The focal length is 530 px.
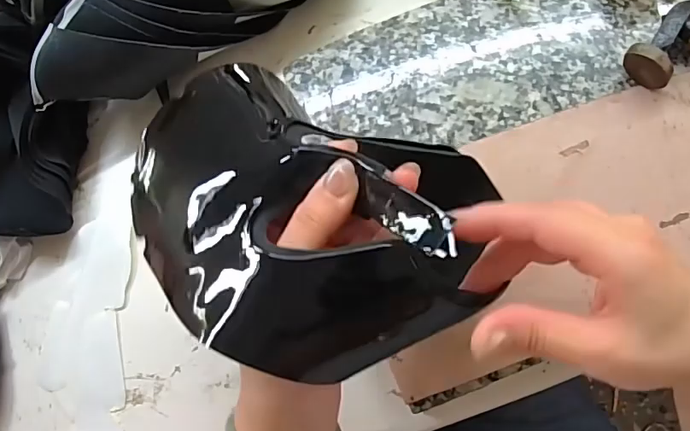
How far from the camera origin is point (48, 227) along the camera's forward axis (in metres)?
0.452

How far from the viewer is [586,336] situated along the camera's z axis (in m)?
0.189

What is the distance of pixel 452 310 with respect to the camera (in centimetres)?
23.8

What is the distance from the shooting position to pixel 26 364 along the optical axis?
44.3 centimetres

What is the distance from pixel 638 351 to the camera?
0.597 ft
